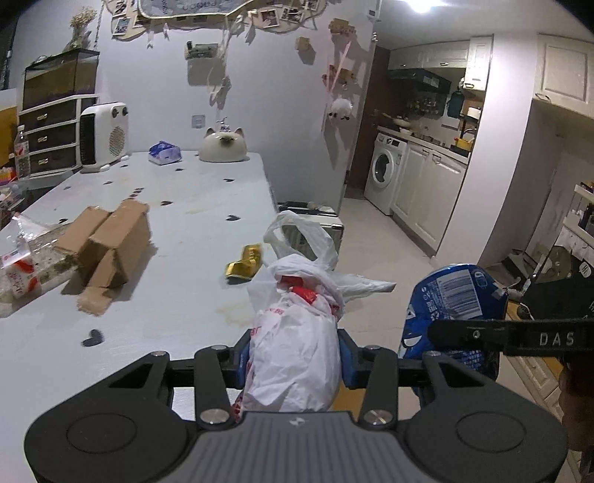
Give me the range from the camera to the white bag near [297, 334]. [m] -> 0.119 meters or so.
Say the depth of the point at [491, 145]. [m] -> It's 1.360 meters away.
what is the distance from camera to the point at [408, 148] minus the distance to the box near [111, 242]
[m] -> Close to 2.057 meters.
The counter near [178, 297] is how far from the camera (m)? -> 0.321 meters from the camera.
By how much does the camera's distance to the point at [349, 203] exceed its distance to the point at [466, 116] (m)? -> 1.359 meters, approximately.
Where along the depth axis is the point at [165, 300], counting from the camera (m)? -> 0.312 meters or so.
